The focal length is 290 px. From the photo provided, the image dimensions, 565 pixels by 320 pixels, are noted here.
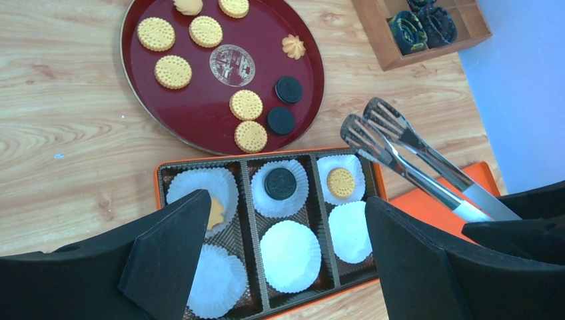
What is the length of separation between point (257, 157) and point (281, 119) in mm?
91

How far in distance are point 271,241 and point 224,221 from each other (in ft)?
0.23

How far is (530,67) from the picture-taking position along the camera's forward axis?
0.64 m

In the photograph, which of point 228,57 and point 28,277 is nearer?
point 28,277

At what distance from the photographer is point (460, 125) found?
2.106ft

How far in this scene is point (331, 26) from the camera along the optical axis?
54.8 cm

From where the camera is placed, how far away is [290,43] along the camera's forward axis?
0.48 metres

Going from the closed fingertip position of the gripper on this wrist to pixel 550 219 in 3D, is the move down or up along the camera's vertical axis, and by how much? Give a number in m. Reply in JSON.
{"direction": "down", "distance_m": 0.026}

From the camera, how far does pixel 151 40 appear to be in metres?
0.39

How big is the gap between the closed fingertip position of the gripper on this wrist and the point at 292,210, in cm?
26.5

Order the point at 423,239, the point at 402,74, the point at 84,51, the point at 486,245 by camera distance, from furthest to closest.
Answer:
the point at 402,74
the point at 84,51
the point at 486,245
the point at 423,239

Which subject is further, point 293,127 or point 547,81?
point 547,81

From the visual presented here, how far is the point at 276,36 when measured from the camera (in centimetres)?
48.4

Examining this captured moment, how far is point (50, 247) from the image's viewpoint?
31.0cm

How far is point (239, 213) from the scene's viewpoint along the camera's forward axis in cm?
38.1

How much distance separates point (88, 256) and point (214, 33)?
0.43 metres

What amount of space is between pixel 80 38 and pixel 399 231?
1.455ft

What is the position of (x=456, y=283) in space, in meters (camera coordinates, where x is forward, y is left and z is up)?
(0.068, -0.040, -0.029)

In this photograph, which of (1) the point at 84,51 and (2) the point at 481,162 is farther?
(2) the point at 481,162

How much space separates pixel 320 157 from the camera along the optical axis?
44.5 cm

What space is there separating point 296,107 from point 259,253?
23.7cm

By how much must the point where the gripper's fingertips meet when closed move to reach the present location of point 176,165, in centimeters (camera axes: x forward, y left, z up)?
(19.0, 13.0, 1.5)

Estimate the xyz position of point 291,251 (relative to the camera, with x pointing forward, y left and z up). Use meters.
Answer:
(0.408, -0.006, -0.125)

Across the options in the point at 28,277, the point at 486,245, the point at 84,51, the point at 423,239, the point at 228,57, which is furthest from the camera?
the point at 228,57

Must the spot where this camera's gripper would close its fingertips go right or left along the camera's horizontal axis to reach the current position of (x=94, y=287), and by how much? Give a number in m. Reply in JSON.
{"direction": "left", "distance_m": 0.041}

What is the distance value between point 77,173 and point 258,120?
0.788ft

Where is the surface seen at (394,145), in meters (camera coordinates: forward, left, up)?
(0.315, -0.118, 0.019)
